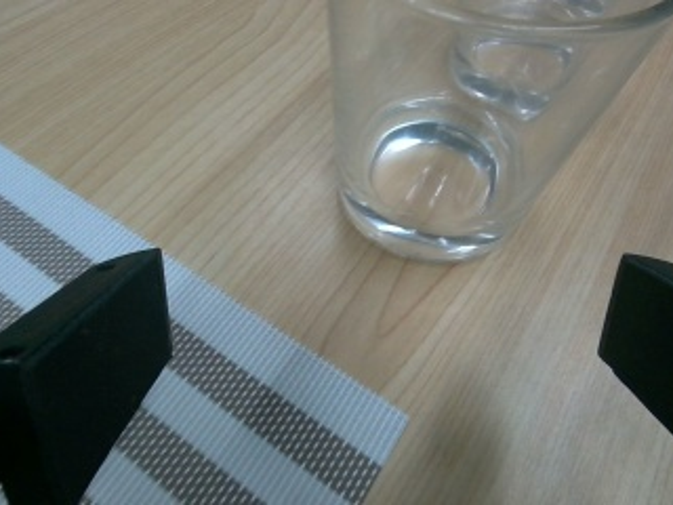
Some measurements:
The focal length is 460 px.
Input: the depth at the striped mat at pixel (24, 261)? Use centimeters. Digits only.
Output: 14.4
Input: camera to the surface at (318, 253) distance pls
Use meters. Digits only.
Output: 0.147
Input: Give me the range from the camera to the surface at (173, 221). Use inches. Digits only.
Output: 6.0
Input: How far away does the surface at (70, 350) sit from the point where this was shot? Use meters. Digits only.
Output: 0.063
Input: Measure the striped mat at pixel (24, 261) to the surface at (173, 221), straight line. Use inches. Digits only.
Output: 1.8
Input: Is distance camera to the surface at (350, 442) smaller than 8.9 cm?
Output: No
